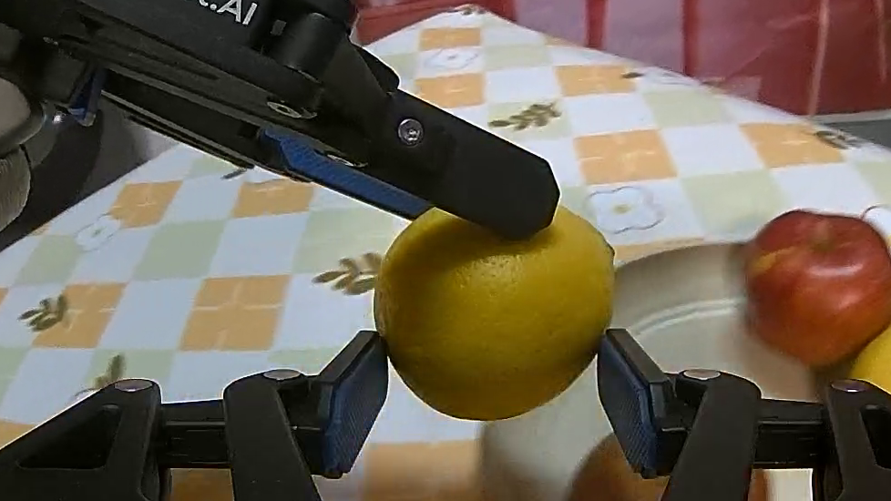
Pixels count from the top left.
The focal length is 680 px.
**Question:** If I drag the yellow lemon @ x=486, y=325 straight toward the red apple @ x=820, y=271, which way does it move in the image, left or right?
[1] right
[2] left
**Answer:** 1

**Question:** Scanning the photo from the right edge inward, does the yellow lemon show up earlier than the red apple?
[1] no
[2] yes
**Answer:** 1

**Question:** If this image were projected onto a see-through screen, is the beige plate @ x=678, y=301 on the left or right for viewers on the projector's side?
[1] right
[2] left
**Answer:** 1

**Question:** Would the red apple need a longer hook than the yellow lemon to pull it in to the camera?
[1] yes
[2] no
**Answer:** 1

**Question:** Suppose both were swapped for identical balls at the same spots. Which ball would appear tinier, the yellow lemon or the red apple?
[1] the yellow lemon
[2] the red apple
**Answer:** 2

